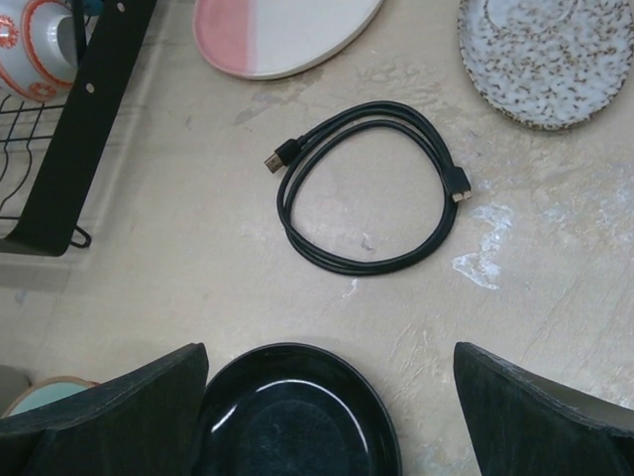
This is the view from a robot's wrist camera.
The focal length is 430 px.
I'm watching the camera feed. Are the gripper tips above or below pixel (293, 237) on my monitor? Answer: In the 2D image, the gripper tips are below pixel (293, 237).
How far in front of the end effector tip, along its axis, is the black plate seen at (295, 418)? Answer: Around 4.9 cm forward.
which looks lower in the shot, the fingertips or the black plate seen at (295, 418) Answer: The black plate seen at (295, 418) is lower in the shot.
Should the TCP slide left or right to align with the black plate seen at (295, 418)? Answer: The answer is left.
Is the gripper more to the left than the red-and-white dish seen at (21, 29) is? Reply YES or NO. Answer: NO
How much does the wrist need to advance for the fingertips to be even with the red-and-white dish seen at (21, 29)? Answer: Around 33.1 cm forward.
